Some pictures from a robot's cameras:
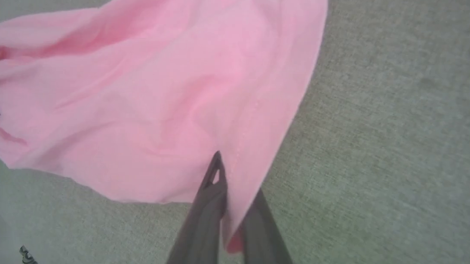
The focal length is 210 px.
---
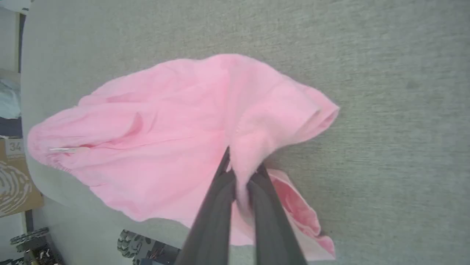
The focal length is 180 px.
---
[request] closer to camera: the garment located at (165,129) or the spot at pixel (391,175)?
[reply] The spot at pixel (391,175).
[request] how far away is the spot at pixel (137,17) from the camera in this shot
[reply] Approximately 184 mm.
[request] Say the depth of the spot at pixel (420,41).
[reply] Approximately 95 mm.
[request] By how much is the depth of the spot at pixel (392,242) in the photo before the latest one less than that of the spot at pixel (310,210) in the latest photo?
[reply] 36 mm.
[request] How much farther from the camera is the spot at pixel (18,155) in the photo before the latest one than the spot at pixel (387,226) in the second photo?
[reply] 54 mm.
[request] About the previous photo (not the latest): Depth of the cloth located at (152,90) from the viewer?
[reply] Approximately 128 mm.
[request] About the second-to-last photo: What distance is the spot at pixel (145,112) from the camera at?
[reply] Approximately 129 mm.
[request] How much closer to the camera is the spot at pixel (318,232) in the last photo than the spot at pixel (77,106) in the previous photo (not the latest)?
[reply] 21 mm.
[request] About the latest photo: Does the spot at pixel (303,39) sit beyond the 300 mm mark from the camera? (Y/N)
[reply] N.
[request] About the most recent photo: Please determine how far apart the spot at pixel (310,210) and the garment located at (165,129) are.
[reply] Approximately 138 mm.
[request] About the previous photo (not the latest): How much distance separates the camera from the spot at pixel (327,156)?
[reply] Approximately 110 mm.
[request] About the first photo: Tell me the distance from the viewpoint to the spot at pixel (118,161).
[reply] Approximately 136 mm.
